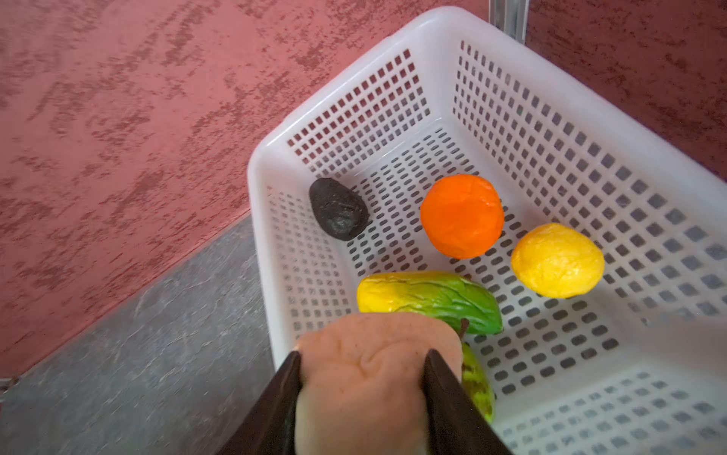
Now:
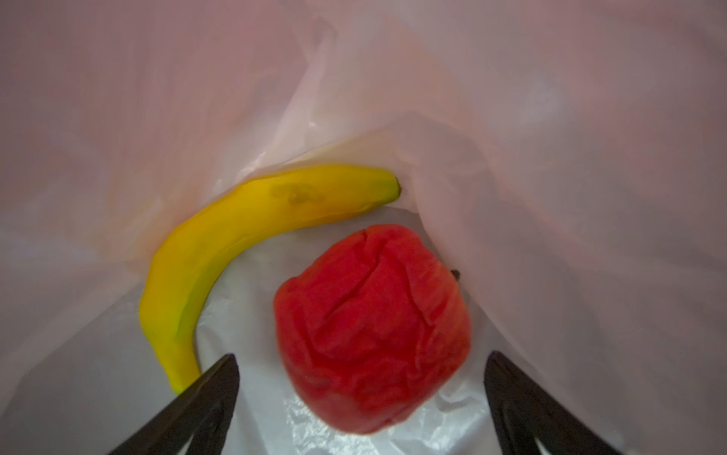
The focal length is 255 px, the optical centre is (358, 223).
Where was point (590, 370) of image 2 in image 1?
out of view
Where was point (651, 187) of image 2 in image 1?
out of view
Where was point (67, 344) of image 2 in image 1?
out of view
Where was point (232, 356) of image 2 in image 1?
on the gripper
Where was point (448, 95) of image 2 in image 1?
out of view
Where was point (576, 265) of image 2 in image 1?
out of view
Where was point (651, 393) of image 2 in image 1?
out of view
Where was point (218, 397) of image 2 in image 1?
on the gripper
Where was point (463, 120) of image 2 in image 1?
out of view
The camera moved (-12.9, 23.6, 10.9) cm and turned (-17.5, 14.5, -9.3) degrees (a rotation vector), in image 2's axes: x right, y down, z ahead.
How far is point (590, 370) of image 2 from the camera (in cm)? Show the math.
In image 1: out of view, so can't triangulate
Estimated depth ≈ 12.6 cm
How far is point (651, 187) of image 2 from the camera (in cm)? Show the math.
In image 1: out of view, so can't triangulate
Estimated depth ≈ 13.4 cm
